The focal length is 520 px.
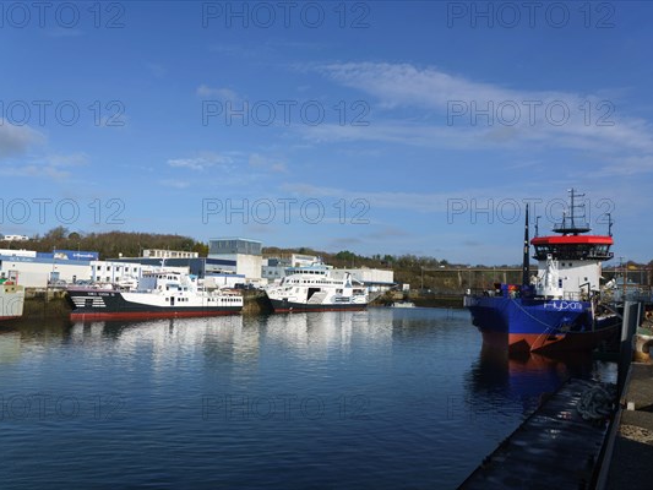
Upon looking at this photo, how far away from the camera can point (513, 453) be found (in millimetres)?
13524

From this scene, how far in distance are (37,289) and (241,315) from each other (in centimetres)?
2741

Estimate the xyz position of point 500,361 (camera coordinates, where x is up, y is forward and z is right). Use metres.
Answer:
(-7.62, 34.06, 11.31)

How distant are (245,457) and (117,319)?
51.8m

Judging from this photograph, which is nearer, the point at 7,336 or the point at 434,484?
the point at 434,484

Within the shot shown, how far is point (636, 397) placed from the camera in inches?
561

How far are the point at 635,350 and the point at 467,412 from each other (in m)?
6.70

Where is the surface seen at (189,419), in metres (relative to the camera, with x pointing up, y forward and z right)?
(-6.46, 19.25, -5.07)

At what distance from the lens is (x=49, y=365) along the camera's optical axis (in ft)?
97.4

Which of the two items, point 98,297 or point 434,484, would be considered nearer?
point 434,484

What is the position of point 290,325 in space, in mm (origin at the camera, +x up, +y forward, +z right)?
(-9705, 62995, -4298)

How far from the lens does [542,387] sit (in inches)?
1017

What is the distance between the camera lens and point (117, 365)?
30.6 meters

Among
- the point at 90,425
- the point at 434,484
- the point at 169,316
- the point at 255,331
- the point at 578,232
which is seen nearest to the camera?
the point at 434,484

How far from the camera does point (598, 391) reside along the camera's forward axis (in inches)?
695

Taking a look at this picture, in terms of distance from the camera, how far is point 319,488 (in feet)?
43.2

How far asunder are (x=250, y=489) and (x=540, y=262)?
35421mm

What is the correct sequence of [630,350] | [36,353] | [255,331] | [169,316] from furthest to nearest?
1. [169,316]
2. [255,331]
3. [36,353]
4. [630,350]

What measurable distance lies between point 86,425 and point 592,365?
95.4 ft

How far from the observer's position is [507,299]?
112ft

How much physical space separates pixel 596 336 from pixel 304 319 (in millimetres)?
43870

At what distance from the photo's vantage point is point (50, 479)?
13.5m

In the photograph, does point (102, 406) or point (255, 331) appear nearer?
point (102, 406)
